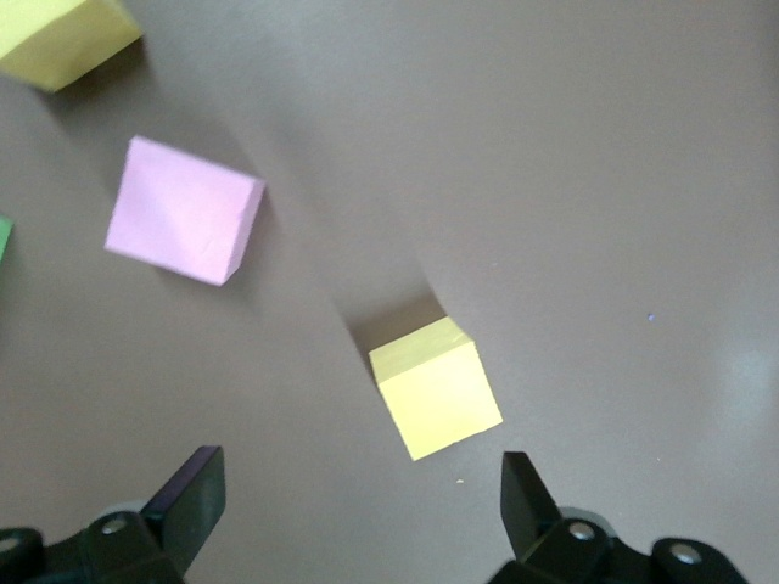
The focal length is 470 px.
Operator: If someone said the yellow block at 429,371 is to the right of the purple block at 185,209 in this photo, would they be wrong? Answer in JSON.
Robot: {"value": "no"}
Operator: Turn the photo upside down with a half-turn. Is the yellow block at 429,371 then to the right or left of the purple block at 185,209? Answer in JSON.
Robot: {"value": "left"}
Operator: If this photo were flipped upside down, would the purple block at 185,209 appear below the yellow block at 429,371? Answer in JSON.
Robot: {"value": "yes"}
